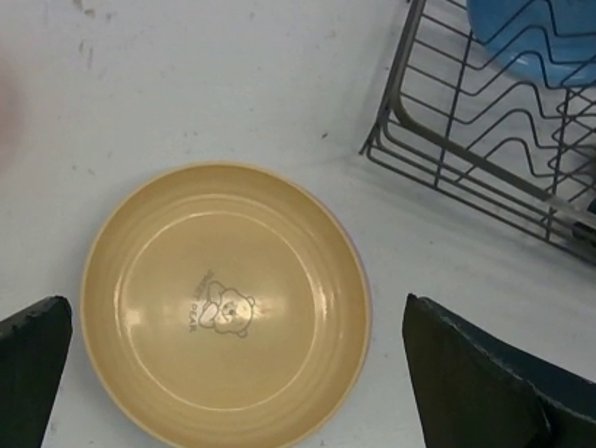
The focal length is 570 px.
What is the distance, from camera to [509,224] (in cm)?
50.5

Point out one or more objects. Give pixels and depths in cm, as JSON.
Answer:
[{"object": "tan plate", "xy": [225, 307], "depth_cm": 39.5}]

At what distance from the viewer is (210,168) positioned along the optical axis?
0.396 m

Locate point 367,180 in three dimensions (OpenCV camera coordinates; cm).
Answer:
(5.7, -3.6, 47.5)

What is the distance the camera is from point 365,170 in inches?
18.78

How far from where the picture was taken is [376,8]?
0.533 meters

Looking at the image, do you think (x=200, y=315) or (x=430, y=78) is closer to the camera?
(x=200, y=315)

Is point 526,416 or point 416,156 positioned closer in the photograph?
point 526,416

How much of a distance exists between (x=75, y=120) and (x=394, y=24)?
300 millimetres

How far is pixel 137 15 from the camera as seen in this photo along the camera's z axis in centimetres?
45.2

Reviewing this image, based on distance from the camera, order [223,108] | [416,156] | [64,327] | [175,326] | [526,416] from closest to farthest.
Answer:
[526,416], [64,327], [175,326], [223,108], [416,156]

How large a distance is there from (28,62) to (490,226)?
0.396 m

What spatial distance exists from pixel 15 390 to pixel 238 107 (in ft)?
1.202

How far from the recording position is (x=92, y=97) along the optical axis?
42.0 cm

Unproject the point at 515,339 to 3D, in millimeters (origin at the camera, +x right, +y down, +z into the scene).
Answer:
(179, 95, 477)

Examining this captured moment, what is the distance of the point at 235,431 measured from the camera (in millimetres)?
364

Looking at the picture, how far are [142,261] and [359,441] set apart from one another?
201 mm

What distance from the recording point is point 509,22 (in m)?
0.501
